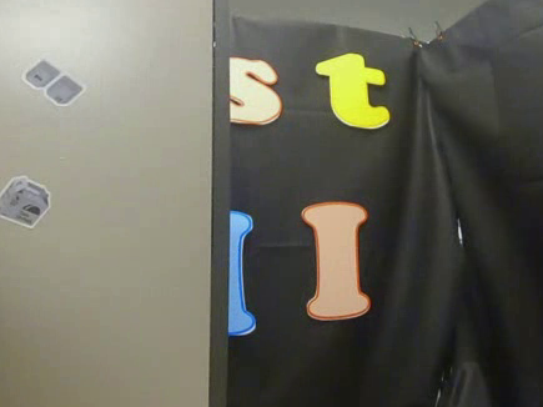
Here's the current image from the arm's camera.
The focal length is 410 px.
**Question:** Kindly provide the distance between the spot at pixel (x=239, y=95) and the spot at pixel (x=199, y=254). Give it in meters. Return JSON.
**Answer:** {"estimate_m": 0.793}

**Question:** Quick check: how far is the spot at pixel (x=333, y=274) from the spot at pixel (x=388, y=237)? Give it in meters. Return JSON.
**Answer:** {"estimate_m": 0.188}

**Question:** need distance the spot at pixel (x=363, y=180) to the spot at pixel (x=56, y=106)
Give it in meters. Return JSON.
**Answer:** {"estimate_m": 0.843}

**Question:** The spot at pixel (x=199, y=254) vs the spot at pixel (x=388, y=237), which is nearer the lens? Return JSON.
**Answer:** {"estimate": "spot at pixel (x=199, y=254)"}

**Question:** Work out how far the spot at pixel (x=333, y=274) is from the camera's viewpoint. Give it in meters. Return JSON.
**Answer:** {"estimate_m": 0.956}

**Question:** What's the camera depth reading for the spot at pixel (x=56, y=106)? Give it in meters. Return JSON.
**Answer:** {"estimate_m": 0.296}

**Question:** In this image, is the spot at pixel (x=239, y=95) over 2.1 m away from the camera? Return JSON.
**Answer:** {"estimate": false}

